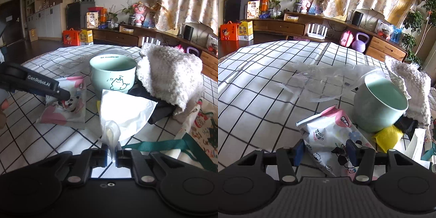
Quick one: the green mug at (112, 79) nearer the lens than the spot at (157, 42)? yes
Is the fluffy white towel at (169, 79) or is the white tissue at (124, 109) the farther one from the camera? the fluffy white towel
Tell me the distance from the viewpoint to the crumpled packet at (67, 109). roughly 20.4 cm
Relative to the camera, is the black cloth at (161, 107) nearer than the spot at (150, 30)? yes
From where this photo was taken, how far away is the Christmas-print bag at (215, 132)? roughly 17.5 cm
